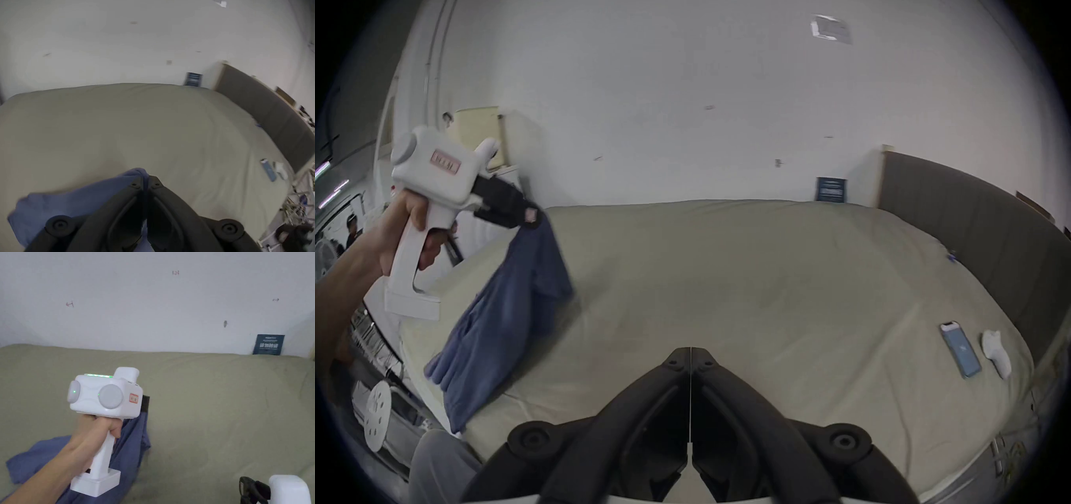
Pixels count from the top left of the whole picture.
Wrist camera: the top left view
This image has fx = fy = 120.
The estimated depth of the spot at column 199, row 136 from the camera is 0.540m.
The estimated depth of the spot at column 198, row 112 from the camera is 0.701m.
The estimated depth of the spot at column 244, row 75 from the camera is 0.825m.
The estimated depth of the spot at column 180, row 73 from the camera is 1.043m.
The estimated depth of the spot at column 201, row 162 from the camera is 0.427m.
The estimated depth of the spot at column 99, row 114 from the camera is 0.518m.
